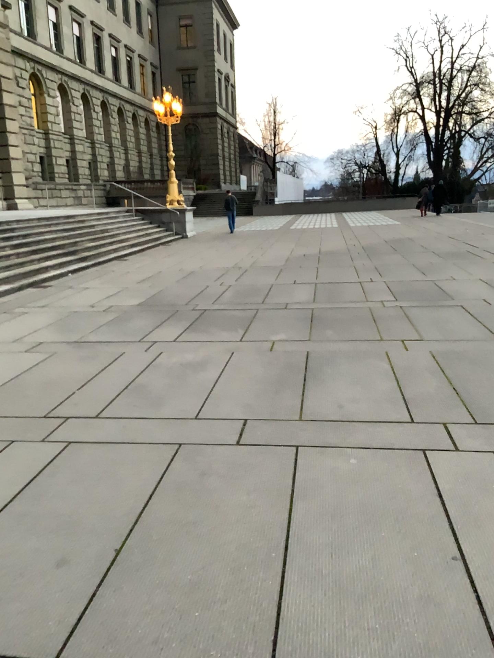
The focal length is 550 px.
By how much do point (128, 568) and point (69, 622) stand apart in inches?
13.0

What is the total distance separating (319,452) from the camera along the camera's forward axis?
130 inches

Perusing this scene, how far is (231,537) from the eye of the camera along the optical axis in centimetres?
251

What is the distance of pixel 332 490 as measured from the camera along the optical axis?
9.39ft

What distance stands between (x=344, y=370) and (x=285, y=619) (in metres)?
2.94

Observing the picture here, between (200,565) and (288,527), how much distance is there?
461 mm

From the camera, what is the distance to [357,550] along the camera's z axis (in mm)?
2375

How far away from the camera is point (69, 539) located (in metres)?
2.55

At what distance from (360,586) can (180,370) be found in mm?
3073

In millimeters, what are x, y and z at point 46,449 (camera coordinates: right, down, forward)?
(-1270, 815, 3494)

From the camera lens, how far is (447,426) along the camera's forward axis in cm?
355

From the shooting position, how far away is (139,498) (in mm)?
2873

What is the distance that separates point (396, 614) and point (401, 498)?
0.81 m

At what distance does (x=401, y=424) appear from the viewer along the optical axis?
363 centimetres

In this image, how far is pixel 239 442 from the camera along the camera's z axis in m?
3.49

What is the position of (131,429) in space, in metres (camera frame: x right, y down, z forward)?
(-0.78, 0.73, 3.75)

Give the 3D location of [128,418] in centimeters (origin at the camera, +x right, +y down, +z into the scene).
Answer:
(-84, 70, 393)
